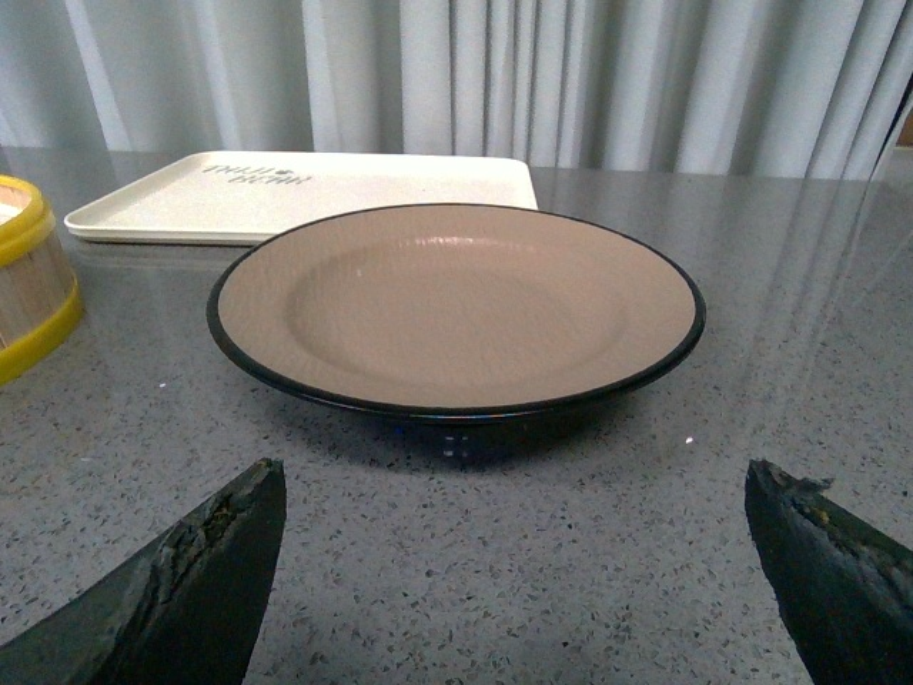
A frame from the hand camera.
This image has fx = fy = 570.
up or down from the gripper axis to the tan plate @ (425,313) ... down
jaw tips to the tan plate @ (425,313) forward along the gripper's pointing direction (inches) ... 7.6
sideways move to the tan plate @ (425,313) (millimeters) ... left by 25
